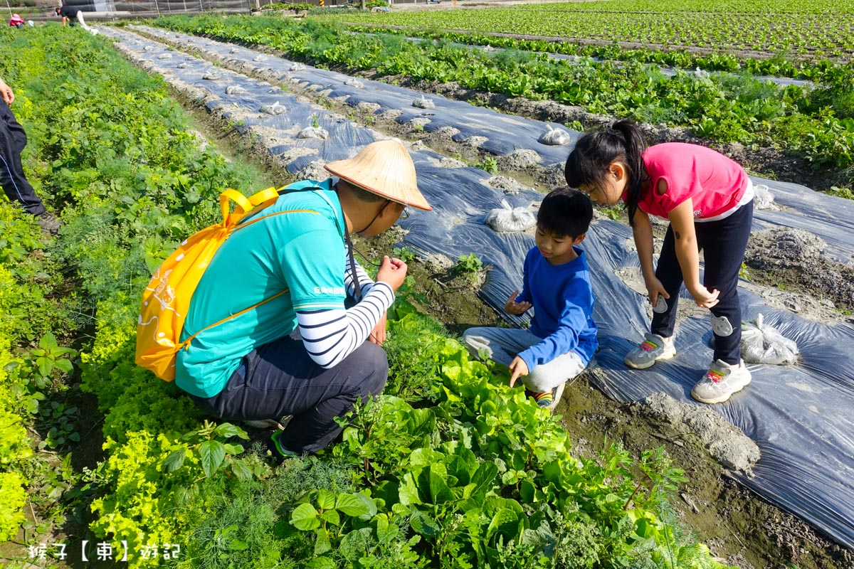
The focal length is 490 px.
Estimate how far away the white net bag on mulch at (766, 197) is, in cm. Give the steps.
Edge pixels: (763, 184), (763, 210)
Physical size ≈ 24.7 cm
Size in pixels = 210 − 184 = 26 px
Distance from the camera = focal length × physical size ÷ size in pixels = 490 × 24.7 ÷ 26 = 465.5 cm
